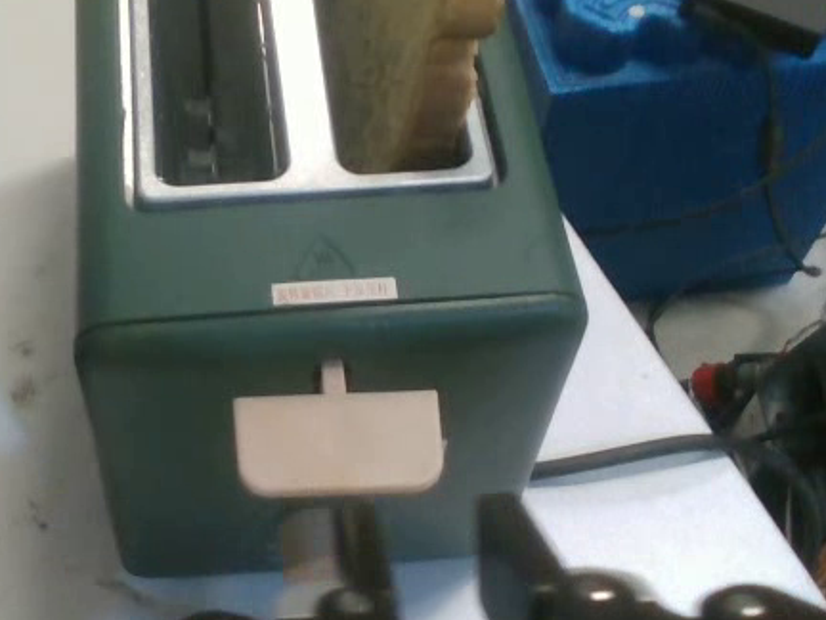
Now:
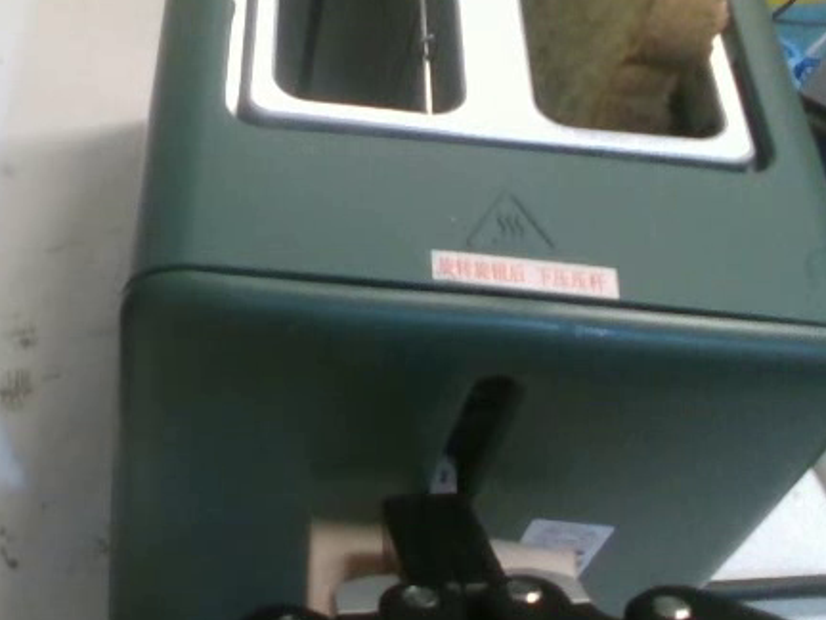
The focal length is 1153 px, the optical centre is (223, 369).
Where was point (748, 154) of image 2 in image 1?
[490, 173]
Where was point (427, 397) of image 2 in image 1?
[288, 379]
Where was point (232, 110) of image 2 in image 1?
[129, 202]
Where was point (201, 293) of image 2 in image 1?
[123, 339]
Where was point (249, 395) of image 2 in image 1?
[170, 396]
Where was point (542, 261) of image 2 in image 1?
[345, 279]
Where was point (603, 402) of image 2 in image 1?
[404, 365]
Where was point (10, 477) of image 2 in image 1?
[30, 461]
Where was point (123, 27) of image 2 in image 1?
[65, 68]
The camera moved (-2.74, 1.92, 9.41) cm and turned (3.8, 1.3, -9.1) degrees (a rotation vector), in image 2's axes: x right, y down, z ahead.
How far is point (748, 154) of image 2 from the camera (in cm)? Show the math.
Match in image 1: (490, 173)
Lens distortion: small
With the camera's turn undone = (490, 173) rotated by (-3.8, -1.3, 9.1) degrees = (482, 293)
Disparity in x = 482 − 748 = -266 px
Pixels from centre = 482 − 223 = 259 px
Depth = (focal length × move right − pixels from centre × move ahead) / disparity = (1153 × (-2.74) − 259 × 9.41) / (-266) = (-3159.22 − 2437.19) / (-266) = -5596.41 / (-266) = 21.0 cm
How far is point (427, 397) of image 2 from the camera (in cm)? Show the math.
Match in image 1: (288, 379)
Lens distortion: small
With the camera's turn undone = (288, 379) rotated by (-3.8, -1.3, 9.1) degrees = (254, 463)
Disparity in x = 254 − 427 = -173 px
Pixels from centre = 254 − 223 = 31 px
Depth = (focal length × move right − pixels from centre × move ahead) / disparity = (1153 × (-2.74) − 31 × 9.41) / (-173) = (-3159.22 − 291.71) / (-173) = -3450.93 / (-173) = 19.9 cm
